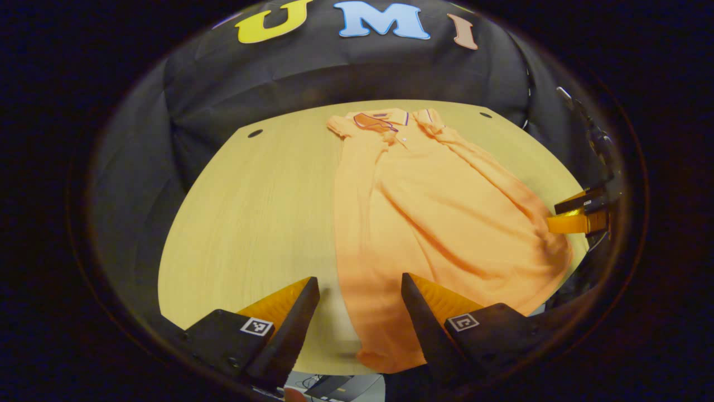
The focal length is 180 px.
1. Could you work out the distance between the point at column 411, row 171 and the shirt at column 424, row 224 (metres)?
0.119 m
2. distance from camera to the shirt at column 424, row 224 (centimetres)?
21.6 cm
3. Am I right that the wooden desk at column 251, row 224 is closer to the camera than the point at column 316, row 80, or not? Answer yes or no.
Yes
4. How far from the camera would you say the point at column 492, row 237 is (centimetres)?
19.0 cm
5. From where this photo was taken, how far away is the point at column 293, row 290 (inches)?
4.6 in
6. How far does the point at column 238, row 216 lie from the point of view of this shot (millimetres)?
269 mm
